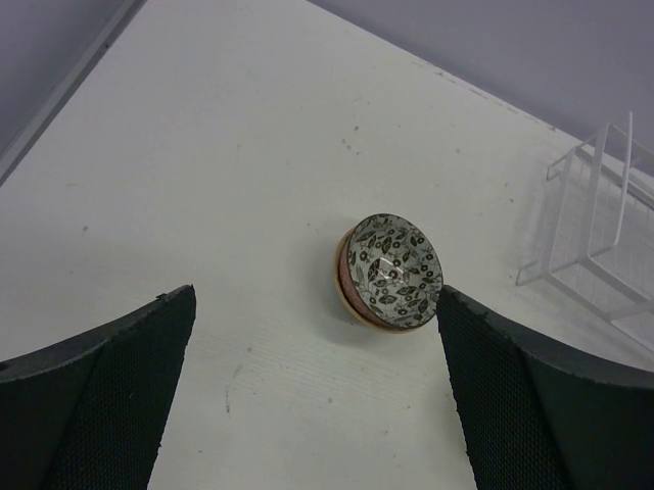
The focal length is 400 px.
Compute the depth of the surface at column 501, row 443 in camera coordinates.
89 millimeters
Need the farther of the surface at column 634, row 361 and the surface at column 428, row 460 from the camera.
The surface at column 634, row 361
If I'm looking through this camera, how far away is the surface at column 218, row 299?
389 millimeters
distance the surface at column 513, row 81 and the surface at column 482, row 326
702 millimeters
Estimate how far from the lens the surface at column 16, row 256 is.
345 millimeters
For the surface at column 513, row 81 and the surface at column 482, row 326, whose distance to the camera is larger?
The surface at column 513, row 81
